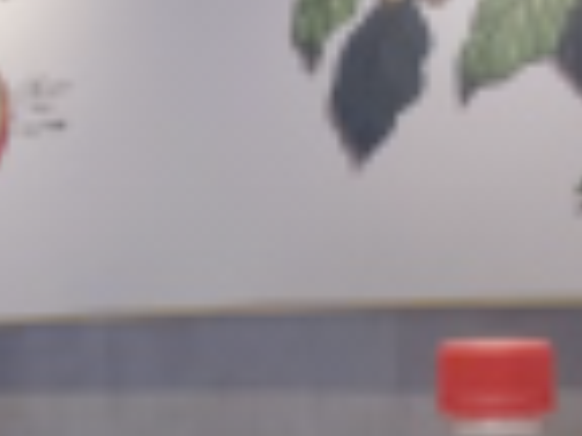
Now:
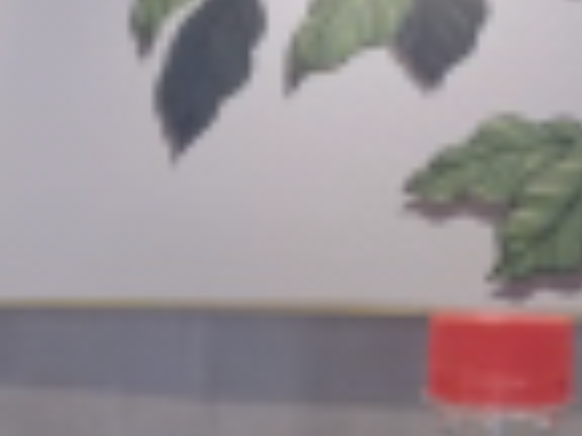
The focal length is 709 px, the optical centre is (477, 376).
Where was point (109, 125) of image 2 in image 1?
[283, 138]
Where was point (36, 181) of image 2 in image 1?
[209, 194]
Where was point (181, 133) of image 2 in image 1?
[360, 143]
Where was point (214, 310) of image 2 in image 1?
[403, 310]
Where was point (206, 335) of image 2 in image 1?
[396, 332]
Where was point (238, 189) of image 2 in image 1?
[422, 196]
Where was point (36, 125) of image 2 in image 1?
[202, 139]
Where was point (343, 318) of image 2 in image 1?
[526, 311]
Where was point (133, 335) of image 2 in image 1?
[322, 336]
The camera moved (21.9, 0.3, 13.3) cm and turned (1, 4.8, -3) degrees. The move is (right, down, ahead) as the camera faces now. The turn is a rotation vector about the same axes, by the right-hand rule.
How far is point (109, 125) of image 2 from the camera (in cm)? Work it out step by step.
Match in image 1: (283, 138)
Lens distortion: too large to triangulate
Depth: about 110.8 cm
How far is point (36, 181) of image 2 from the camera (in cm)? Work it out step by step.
Match in image 1: (209, 194)
Lens distortion: too large to triangulate
Depth: about 110.4 cm
